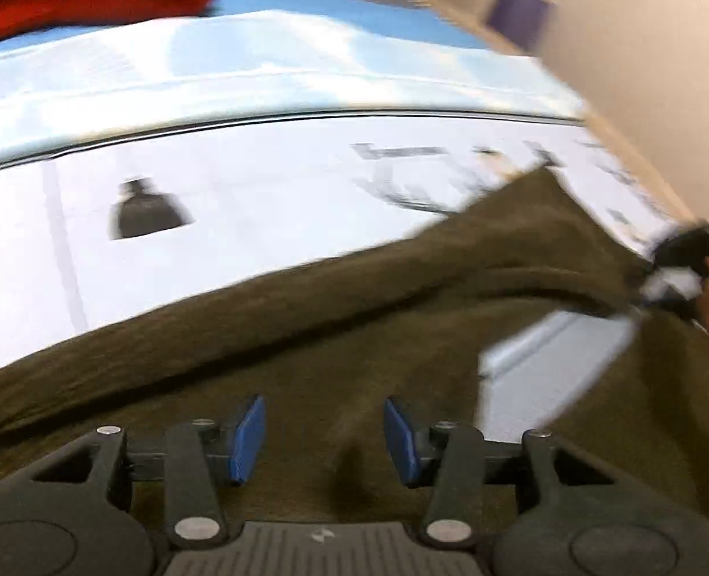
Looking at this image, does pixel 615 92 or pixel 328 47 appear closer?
pixel 328 47

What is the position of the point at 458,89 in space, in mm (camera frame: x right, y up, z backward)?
(199, 371, -730)

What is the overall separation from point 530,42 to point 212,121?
1.287 meters

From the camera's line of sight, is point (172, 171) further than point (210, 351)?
Yes

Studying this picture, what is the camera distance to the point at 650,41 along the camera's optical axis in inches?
38.55

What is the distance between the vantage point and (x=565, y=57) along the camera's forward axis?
1.254m

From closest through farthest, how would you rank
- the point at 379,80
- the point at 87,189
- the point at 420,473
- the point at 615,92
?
1. the point at 420,473
2. the point at 87,189
3. the point at 379,80
4. the point at 615,92

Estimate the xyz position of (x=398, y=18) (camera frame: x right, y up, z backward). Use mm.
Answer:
(123, 700, -956)

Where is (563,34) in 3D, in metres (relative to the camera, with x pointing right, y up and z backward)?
(0.766, 0.914, -1.219)

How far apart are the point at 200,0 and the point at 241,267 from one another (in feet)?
1.620

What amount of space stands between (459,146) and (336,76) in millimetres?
207

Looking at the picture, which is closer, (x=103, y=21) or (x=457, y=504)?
(x=457, y=504)

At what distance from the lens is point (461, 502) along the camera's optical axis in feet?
0.225

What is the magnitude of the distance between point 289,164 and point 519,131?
0.514m

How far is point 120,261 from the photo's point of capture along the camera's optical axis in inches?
11.15

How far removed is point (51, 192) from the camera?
295mm

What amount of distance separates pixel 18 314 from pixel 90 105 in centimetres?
27.0

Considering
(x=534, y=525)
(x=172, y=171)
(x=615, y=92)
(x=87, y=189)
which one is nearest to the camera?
(x=534, y=525)

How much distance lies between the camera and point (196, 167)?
373 mm

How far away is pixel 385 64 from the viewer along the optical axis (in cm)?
67.6

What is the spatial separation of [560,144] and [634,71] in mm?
744

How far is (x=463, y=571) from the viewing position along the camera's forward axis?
0.165 feet

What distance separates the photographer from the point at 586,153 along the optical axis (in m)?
0.809
